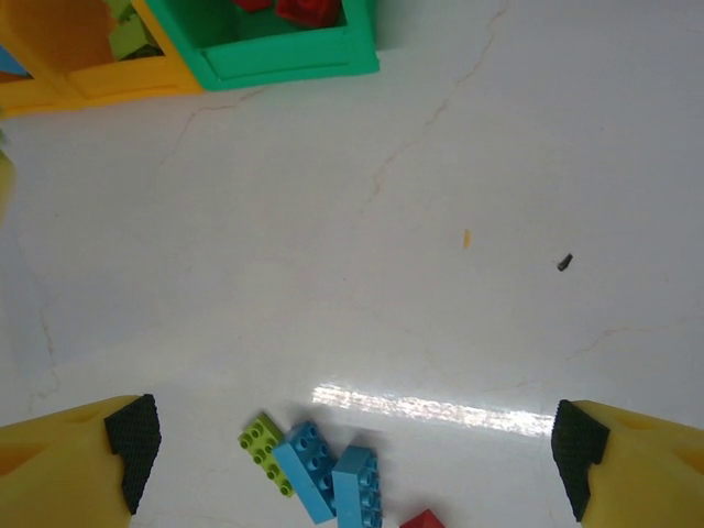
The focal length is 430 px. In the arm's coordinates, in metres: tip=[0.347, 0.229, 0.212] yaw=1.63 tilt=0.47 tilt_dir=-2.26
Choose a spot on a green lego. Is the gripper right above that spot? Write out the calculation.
Green lego: pixel (264, 451)
Spot straight below the gripper: (462, 273)
Error right in the picture ≈ -0.146 m
Error up in the picture ≈ -0.154 m
Picture right, in the arm's axes = (cos(yaw), sin(yaw)) = (cos(1.63), sin(1.63)) = (-0.059, 0.998)
Picture up, in the arm's axes = (-sin(yaw), cos(yaw)) = (-0.998, -0.059)
Move = error right × picture right + error up × picture up = -0.146 × (-0.059, 0.998) + (-0.154) × (-0.998, -0.059) = (0.162, -0.137) m
Goal = tip + move = (0.347, 0.229) + (0.162, -0.137) = (0.509, 0.092) m
Length of the move = √(0.162² + (-0.137)²) = 0.212 m
Lined up (within 0.02 m)? 0.212 ≥ 0.02, so no
